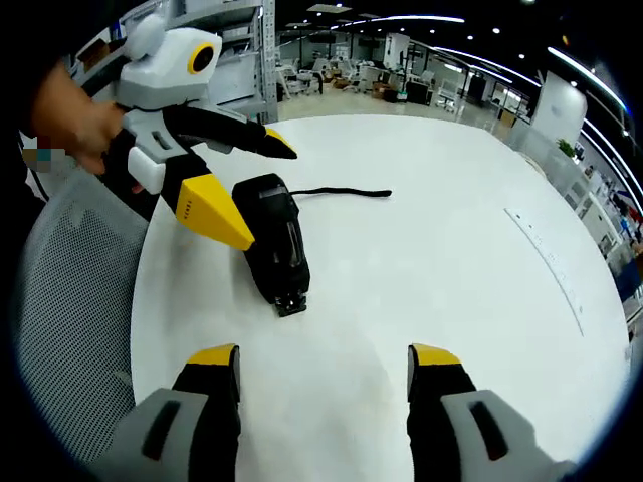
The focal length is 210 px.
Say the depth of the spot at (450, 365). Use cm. 7.5 centimetres
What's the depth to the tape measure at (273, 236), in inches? 5.4 inches
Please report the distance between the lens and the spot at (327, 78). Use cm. 392.4 centimetres
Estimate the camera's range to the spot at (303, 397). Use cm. 13.0 centimetres
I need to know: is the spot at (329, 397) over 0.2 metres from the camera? No
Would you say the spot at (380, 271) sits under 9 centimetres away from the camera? No
